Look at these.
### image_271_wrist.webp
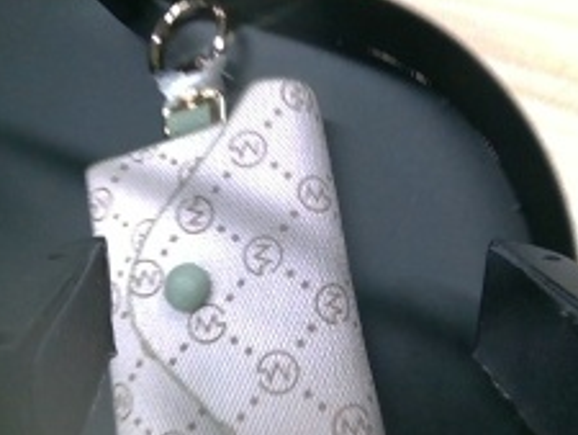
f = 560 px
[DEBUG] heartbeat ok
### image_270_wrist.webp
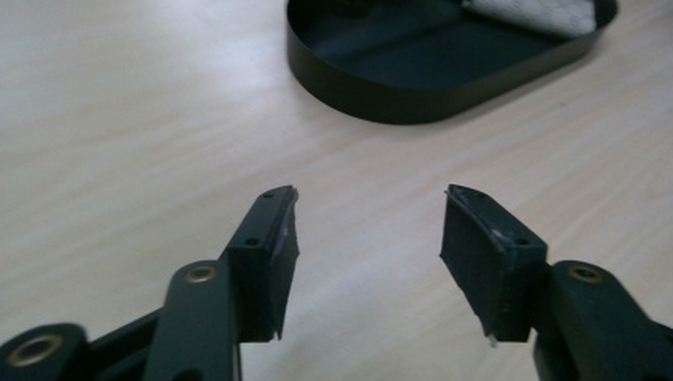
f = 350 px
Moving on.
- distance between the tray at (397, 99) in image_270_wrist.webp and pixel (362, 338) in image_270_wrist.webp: 130 mm.
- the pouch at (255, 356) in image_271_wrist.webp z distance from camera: 107 mm.
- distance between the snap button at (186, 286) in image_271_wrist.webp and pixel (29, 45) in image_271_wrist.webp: 120 mm.
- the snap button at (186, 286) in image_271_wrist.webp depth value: 111 mm.
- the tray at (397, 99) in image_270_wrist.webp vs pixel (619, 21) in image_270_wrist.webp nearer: The tray at (397, 99) in image_270_wrist.webp.
